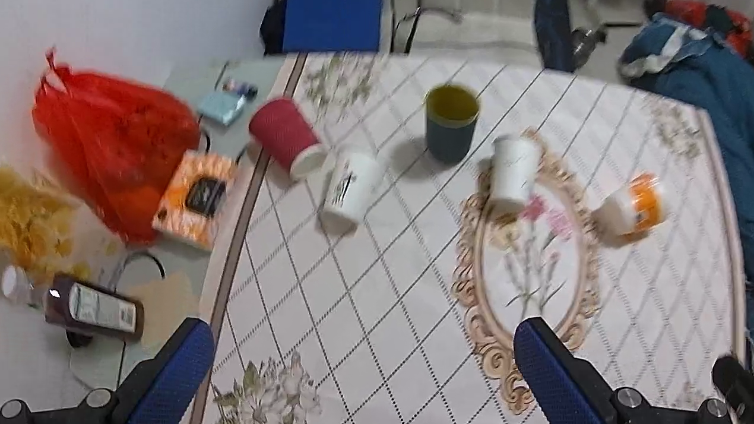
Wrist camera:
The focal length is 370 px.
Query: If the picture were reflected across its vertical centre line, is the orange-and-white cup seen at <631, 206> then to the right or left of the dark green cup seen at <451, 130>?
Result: left
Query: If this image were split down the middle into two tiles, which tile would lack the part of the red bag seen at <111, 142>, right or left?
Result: right
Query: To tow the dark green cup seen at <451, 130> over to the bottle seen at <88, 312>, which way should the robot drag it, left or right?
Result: left
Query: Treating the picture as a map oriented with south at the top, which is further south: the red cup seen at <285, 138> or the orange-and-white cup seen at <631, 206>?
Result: the red cup
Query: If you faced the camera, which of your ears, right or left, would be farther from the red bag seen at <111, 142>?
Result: left
